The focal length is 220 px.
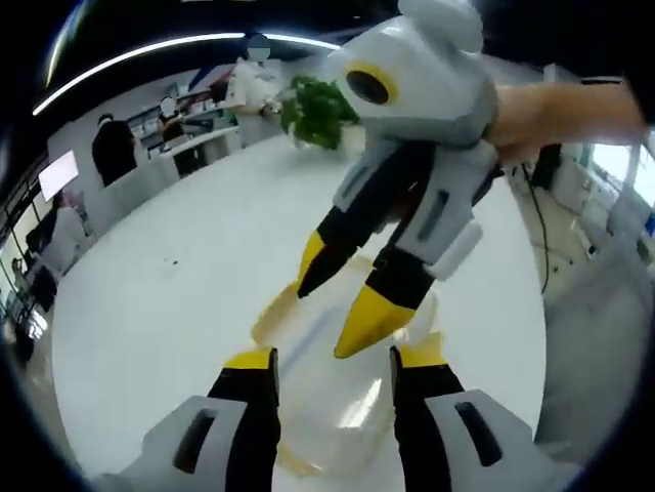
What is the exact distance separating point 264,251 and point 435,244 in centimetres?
29.3

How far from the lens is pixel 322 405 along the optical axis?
0.162 meters

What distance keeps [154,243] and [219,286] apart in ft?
0.956

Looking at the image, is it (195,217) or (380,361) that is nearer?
(380,361)

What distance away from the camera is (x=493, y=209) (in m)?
0.390

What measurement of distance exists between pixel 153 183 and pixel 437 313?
103.0 centimetres

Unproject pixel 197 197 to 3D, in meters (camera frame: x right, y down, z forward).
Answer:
(-0.420, -0.156, 0.563)

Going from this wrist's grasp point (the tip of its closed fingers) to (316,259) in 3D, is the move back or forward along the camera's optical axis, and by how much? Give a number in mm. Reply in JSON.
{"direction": "forward", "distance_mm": 21}

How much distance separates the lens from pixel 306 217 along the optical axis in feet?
1.320

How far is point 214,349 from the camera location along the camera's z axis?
0.207 metres

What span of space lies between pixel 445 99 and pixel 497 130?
0.047m

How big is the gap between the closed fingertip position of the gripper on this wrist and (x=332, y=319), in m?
0.115

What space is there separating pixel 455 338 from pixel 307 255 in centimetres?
18.5

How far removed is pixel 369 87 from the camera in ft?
0.263

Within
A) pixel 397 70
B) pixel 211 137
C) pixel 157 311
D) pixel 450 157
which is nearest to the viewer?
pixel 397 70

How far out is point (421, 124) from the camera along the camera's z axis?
0.279ft

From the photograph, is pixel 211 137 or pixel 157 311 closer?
pixel 157 311

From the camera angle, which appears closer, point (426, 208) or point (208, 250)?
point (426, 208)

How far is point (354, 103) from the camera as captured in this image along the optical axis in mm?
98

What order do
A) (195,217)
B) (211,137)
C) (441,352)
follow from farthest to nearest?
(211,137) → (195,217) → (441,352)

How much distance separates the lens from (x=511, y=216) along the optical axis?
0.366 metres

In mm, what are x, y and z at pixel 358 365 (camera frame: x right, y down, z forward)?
(25, 115, 192)

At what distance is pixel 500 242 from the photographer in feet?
1.009

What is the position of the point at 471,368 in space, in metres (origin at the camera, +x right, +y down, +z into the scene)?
(0.142, 0.124, 0.167)

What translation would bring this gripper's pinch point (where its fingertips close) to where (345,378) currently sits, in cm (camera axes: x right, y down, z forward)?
(1.4, 7.4, 5.8)

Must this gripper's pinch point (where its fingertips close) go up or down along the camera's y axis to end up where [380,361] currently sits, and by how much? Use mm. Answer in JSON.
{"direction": "down", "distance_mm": 62}

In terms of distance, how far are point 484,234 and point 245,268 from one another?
41.2 centimetres
